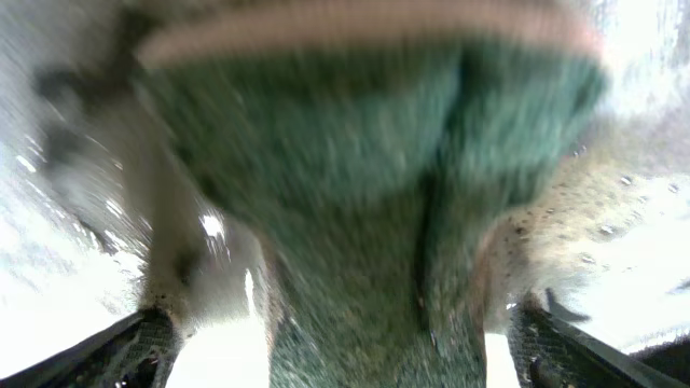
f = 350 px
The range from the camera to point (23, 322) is 9cm.
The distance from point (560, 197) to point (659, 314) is 6cm.
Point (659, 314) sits 10cm from the camera.
